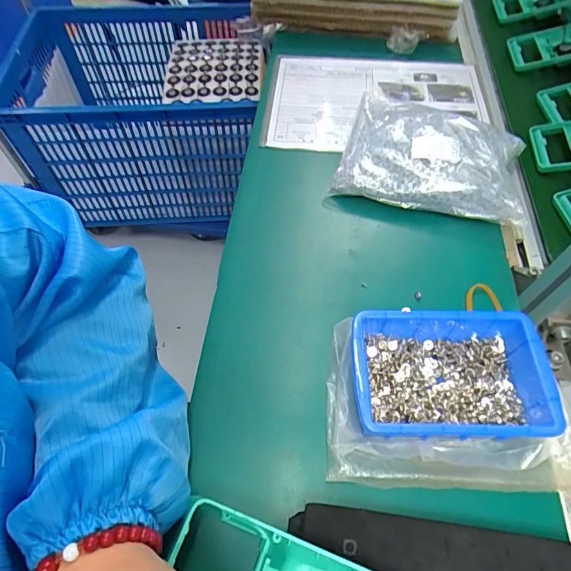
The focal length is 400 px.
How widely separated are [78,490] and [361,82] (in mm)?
603

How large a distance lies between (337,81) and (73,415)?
561mm

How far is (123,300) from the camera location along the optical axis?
12.79 inches

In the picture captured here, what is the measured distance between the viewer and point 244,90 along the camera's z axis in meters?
1.001

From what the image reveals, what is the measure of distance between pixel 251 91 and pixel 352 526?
0.980m

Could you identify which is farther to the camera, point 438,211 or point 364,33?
point 364,33

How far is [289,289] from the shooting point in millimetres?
407

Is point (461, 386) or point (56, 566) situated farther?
point (461, 386)

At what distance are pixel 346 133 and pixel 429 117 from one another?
10.5cm

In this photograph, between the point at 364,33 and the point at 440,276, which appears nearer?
the point at 440,276

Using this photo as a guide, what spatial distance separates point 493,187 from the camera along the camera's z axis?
1.417 feet

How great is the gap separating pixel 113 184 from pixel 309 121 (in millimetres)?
697

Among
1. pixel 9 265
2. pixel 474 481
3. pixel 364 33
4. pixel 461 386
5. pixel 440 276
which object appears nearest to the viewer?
pixel 9 265

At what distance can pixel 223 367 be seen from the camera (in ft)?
1.209

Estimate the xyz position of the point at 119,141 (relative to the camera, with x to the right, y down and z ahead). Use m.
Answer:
(-0.384, -0.334, 0.930)

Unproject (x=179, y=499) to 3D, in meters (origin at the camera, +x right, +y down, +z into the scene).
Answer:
(-0.070, 0.141, 0.265)

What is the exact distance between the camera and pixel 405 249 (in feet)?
1.414

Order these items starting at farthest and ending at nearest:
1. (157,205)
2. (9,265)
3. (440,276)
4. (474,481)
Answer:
(157,205) → (440,276) → (474,481) → (9,265)

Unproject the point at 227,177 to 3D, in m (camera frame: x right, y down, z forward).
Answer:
(-0.154, -0.287, 1.068)

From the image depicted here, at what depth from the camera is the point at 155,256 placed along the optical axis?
1.396m

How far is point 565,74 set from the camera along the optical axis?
61.5 centimetres

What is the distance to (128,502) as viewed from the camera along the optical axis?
0.230m

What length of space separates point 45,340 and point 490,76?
0.689 meters
